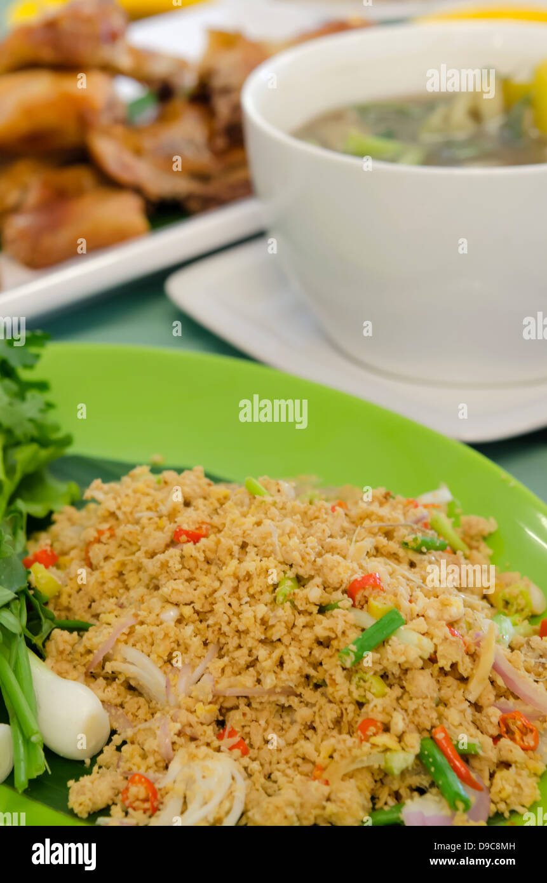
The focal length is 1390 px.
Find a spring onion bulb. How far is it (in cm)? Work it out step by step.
Location: (68, 713)
Edge pixels: (28, 652), (94, 754)
Apparent size = sqrt((94 - 28)^2 + (754 - 652)^2) = 121 px
True size: about 3.0 cm
Distance from the camera = focal length * true size / apparent size = 1390 * 3.0 / 121 = 34.5 cm
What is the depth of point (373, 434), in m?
0.430
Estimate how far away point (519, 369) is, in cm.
46.5
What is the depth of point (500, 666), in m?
0.344
